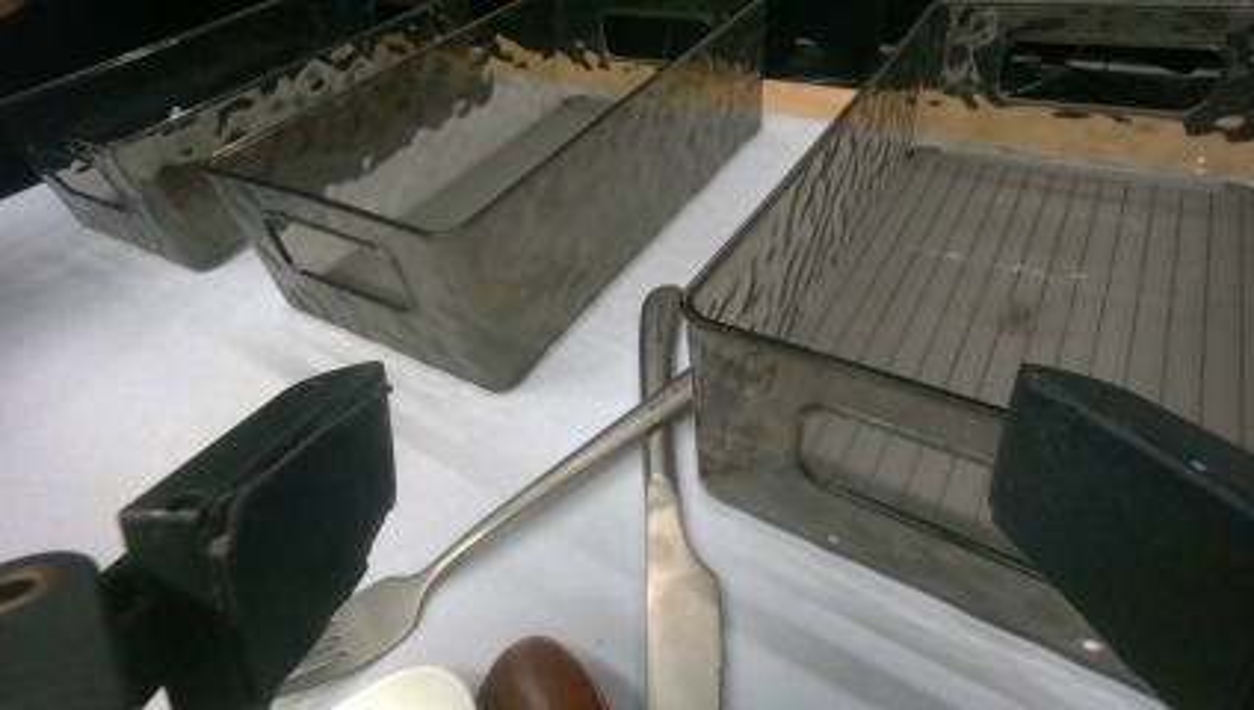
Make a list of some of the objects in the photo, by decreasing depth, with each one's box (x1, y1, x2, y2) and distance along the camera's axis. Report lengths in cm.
- clear gray plastic bin: [213, 0, 763, 390], 37.0 cm
- clear gray plastic bin: [686, 3, 1254, 686], 31.0 cm
- clear gray plastic bin: [0, 0, 467, 269], 30.6 cm
- silver metal fork: [278, 373, 692, 695], 19.4 cm
- silver table knife: [639, 287, 722, 710], 17.9 cm

